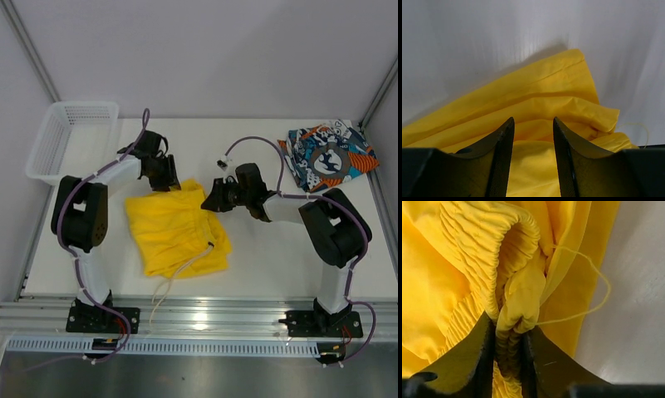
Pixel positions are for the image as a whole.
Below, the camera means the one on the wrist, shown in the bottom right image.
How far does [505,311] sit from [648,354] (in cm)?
8.2

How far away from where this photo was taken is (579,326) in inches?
7.66

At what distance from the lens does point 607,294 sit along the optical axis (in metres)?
0.185

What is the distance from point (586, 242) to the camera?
190 millimetres

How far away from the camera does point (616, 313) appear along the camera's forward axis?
0.179 metres

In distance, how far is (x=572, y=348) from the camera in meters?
0.191

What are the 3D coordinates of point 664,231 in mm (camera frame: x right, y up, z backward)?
(68, 36, -168)

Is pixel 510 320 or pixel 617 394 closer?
pixel 617 394

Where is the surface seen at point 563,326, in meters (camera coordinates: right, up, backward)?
(0.018, -0.016, -0.192)

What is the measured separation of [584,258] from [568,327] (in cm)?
4.3

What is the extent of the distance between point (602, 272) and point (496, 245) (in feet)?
0.238

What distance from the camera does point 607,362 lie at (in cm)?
17.9

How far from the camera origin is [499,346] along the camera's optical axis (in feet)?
0.452

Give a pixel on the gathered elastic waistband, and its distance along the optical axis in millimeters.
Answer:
[480,231], 144 millimeters

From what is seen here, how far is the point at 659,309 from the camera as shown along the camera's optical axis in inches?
6.57

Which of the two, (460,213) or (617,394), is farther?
(460,213)

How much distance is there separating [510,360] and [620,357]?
0.068 metres
